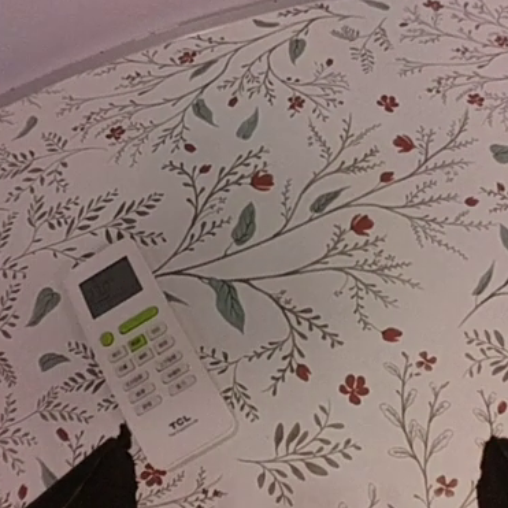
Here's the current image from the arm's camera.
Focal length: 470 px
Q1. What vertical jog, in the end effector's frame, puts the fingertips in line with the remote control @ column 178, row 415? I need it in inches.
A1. 4.2 down

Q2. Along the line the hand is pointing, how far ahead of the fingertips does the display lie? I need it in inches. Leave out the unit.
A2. 6.5

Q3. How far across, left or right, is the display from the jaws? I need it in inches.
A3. 4.7 left

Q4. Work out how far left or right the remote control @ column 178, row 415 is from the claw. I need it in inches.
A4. 2.8 left

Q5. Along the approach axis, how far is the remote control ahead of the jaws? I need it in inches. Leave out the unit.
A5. 4.2

